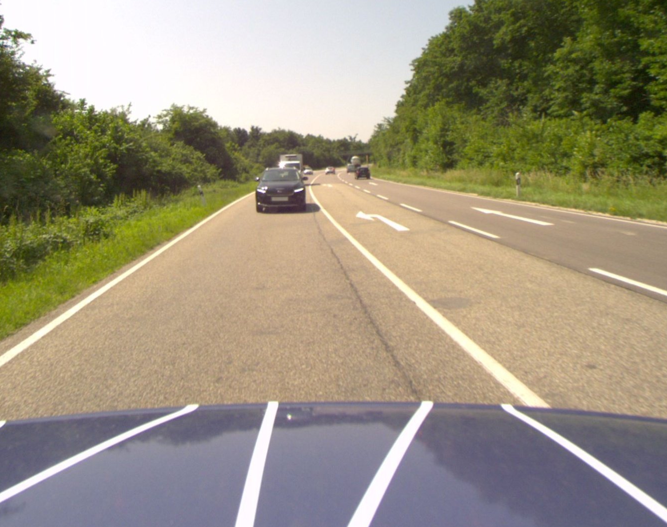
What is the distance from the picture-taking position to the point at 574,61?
35.9m

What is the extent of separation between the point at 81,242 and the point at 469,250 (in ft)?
28.0

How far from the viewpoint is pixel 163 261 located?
8.81 meters

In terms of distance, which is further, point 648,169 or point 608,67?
point 608,67

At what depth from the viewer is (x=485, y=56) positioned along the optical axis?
1966 inches

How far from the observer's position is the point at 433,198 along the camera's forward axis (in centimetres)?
2223

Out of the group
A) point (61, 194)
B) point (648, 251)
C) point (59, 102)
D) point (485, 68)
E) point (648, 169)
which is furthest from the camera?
point (485, 68)

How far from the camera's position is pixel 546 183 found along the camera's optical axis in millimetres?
21122

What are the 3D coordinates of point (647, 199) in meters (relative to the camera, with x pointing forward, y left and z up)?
(15.70, -9.77, 2.18)

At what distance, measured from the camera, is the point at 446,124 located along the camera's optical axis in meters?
45.6

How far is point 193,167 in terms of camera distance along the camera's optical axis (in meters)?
38.8

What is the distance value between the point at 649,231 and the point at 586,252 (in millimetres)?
3378

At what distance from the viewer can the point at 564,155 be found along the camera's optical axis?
24883 mm

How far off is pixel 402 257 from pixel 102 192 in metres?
14.1

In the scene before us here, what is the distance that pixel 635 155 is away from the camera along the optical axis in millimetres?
19154

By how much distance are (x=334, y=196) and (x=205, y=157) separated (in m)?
26.4

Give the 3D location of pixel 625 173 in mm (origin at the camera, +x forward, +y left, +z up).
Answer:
(19343, -11382, 3730)

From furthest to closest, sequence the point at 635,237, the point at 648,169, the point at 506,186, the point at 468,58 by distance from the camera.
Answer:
the point at 468,58, the point at 506,186, the point at 648,169, the point at 635,237

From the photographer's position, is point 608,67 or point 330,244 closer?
point 330,244

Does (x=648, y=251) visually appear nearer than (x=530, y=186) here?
Yes

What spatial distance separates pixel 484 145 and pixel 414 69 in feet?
104

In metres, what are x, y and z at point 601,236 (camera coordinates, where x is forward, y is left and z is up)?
(10.90, -5.74, 0.69)

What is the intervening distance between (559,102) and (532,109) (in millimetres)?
5480
